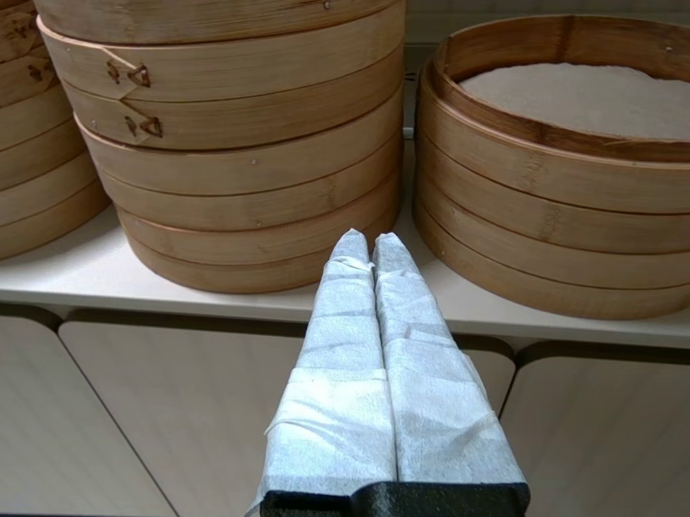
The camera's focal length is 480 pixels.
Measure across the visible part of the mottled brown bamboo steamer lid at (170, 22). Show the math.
Real span ~ 18.4 cm
Endpoints: (45, 22), (343, 22)
Span in pixels = 343 - 45 = 298 px
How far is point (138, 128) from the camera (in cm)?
30.6
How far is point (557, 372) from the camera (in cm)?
38.5
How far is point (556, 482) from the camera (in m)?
0.53
